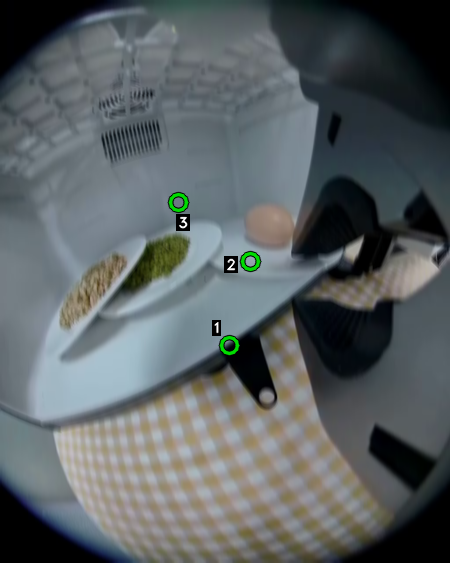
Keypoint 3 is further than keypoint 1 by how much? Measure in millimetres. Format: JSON {"answer_mm": 119}
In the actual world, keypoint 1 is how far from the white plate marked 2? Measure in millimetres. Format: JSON {"answer_mm": 71}
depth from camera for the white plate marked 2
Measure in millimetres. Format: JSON {"answer_mm": 116}
